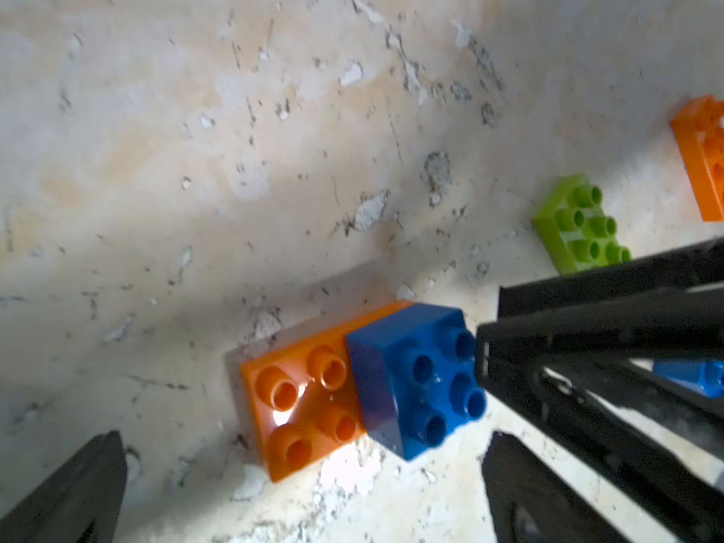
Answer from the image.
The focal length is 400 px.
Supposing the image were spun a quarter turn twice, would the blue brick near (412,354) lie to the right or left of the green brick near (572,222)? right
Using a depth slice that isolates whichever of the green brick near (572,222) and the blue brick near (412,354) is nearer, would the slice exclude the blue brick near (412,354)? no
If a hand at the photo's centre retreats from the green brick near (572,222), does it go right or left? left
